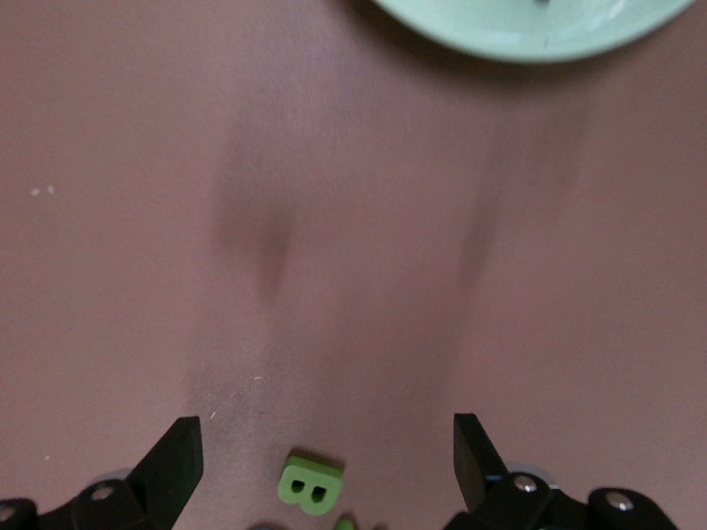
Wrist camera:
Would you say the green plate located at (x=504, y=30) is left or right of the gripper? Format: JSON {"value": "right"}
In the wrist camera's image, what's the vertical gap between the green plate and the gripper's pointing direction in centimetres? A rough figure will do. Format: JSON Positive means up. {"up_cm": 15}
